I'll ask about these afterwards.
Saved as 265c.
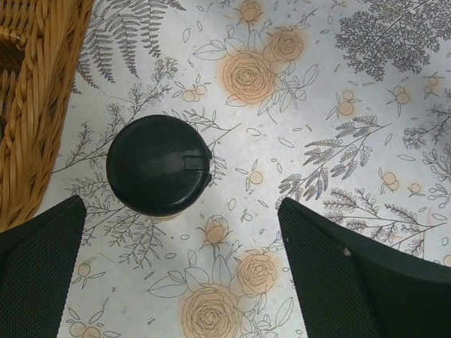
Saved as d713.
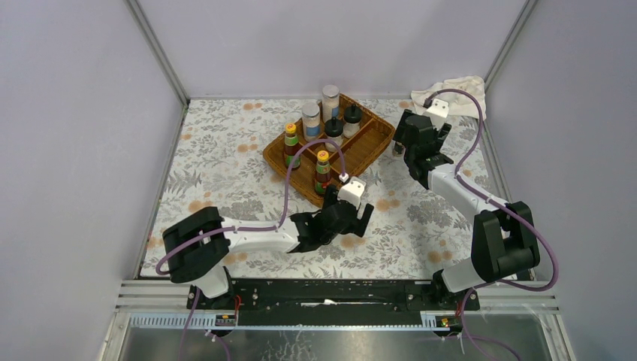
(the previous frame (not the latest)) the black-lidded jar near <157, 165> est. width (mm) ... 40
